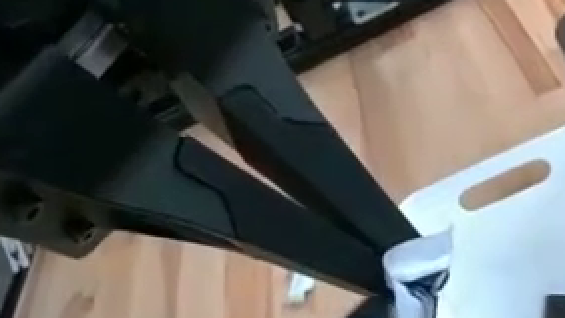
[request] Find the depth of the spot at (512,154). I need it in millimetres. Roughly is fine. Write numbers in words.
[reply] three hundred forty-eight millimetres
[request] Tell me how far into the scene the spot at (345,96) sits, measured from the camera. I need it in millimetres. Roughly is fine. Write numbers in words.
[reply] six hundred thirty-two millimetres
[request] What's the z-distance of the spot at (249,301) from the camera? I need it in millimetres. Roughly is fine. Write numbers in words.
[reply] four hundred ninety-nine millimetres
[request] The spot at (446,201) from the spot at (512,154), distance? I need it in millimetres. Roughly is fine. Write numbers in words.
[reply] forty-seven millimetres
